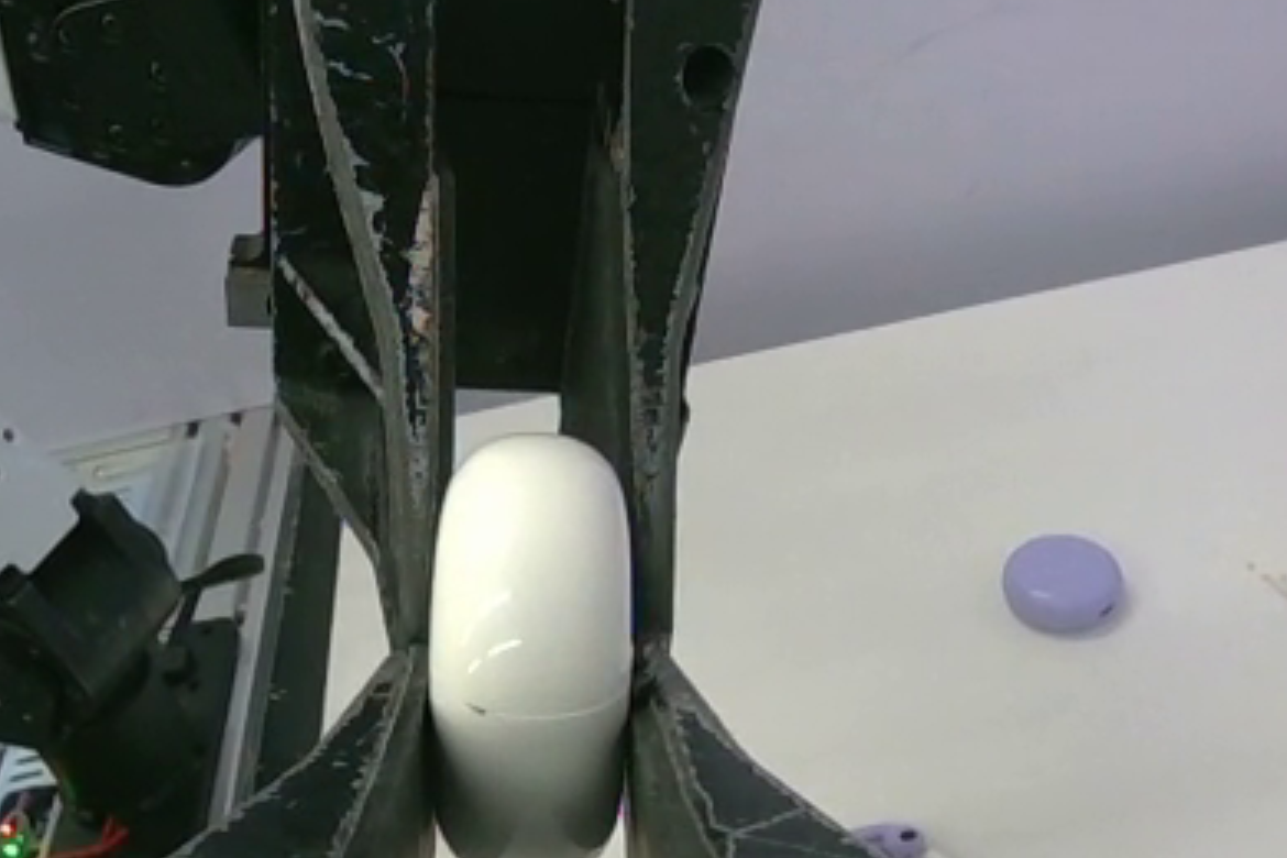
Compared with the white earbud at (532,546), is the lilac round disc at (1060,579) further right or left in the photo?
=> Right.
Given a 10 cm finger opening, is the lilac round disc at (1060,579) too wide? Return a boolean.
=> False
The white earbud at (532,546) is the target. Does the lilac round disc at (1060,579) need to go farther from the camera or closer to it to reach it? Answer with one word.
=> Closer.
